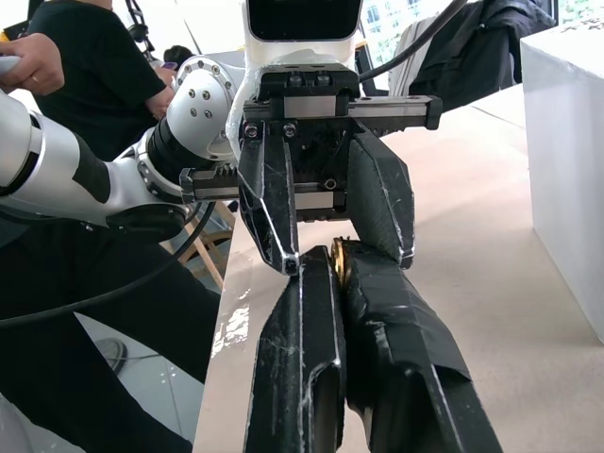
* **camera range to the spot at pixel x=590, y=310 (millimetres):** 199
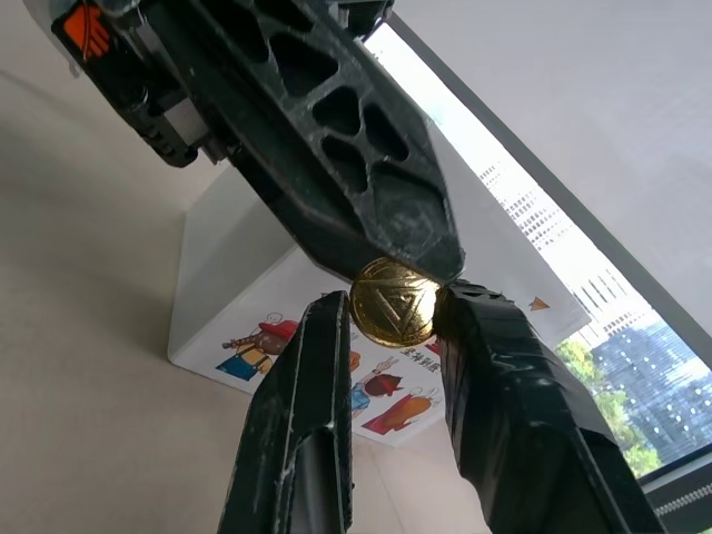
* **camera range to the spot at pixel x=551, y=336 (millimetres):** 209
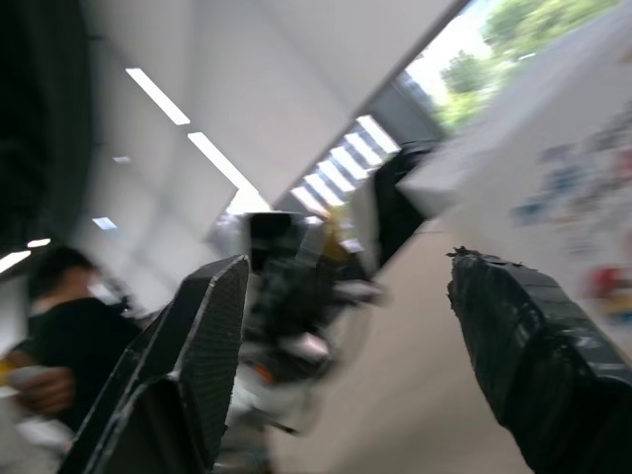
* **camera range to the spot at pixel x=560, y=187 (millimetres):** 209
